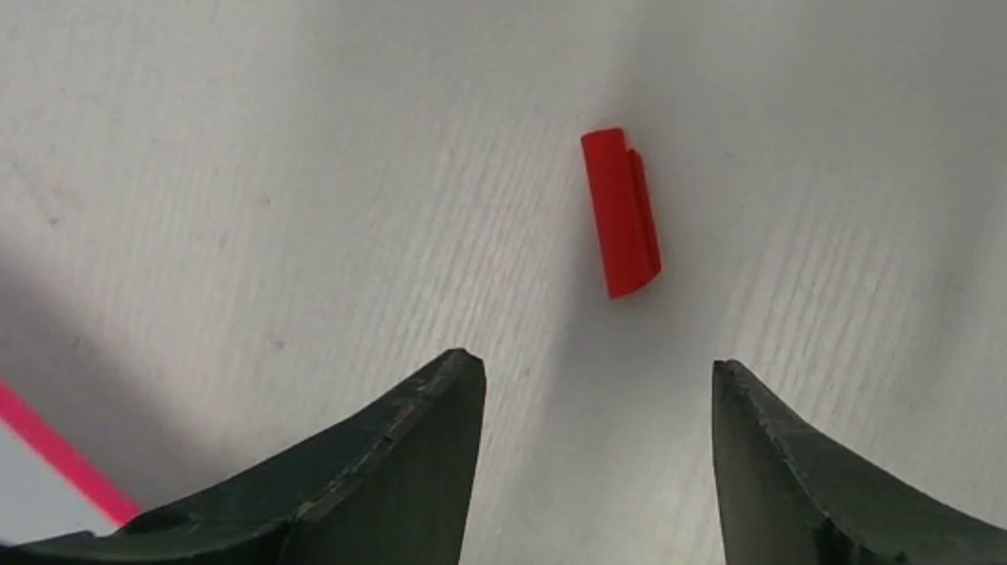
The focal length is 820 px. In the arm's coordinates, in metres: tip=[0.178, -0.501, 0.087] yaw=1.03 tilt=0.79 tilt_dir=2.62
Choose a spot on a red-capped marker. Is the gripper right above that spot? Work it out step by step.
Red-capped marker: at (615, 169)
Going straight down, the gripper lands at: (606, 325)
Gap right in the picture ≈ 0.003 m
Gap up in the picture ≈ 0.040 m
Picture right, in the arm's axes = (cos(yaw), sin(yaw)) = (cos(1.03), sin(1.03)) = (0.515, 0.857)
Picture up, in the arm's axes = (-sin(yaw), cos(yaw)) = (-0.857, 0.515)
Move = gap right × picture right + gap up × picture up = 0.003 × (0.515, 0.857) + 0.040 × (-0.857, 0.515) = (-0.033, 0.023) m
Target = tip + move = (0.178, -0.501) + (-0.033, 0.023) = (0.145, -0.478) m
Length of the move = √((-0.033)² + 0.023²) = 0.040 m
Lined up (within 0.02 m)? 0.040 ≥ 0.02, so no
